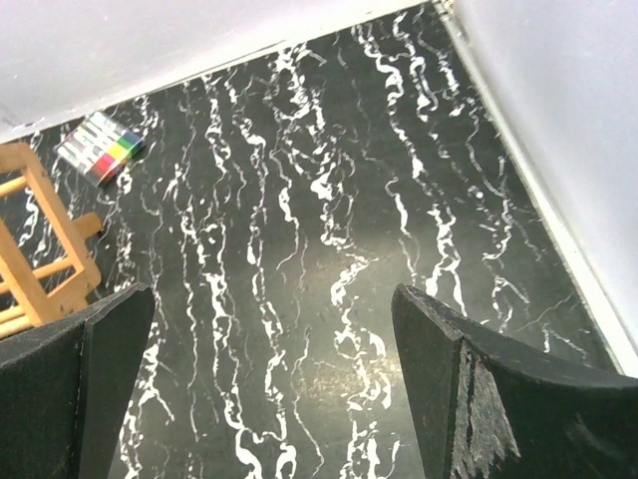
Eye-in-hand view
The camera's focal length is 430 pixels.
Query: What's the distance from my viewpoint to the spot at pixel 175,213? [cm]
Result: Approx. 61.2 centimetres
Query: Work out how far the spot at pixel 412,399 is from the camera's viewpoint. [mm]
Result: Approx. 128 millimetres
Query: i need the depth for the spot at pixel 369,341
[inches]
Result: Approx. 18.9 inches
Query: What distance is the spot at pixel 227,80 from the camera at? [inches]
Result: Approx. 28.0 inches
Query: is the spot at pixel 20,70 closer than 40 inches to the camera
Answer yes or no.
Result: Yes
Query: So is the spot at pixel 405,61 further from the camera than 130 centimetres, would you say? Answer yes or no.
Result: No
